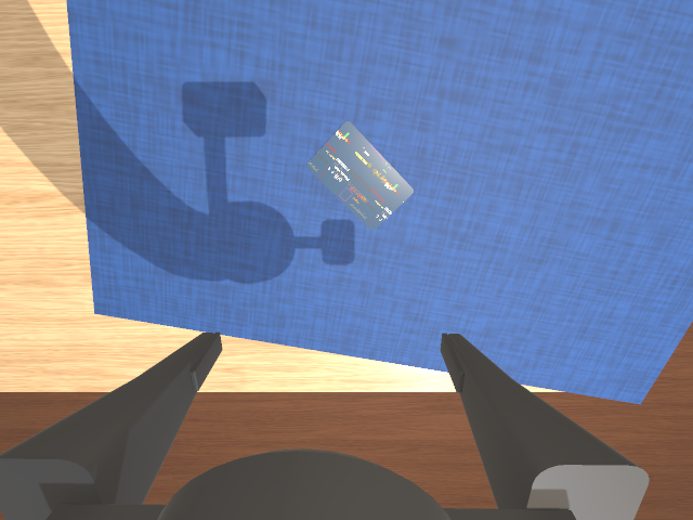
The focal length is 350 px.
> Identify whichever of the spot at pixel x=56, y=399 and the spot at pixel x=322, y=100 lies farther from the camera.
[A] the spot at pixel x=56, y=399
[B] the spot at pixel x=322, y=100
A
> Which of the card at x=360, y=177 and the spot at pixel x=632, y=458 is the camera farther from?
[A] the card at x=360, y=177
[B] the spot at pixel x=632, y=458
B
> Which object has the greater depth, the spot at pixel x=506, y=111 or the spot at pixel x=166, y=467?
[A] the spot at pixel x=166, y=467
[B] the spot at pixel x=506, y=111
A
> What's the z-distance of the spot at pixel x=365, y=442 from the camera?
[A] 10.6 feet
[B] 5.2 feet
B
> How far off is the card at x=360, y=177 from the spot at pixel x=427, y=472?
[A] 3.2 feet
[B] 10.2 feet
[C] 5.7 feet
C
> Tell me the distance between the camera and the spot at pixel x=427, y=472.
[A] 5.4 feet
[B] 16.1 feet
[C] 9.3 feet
A
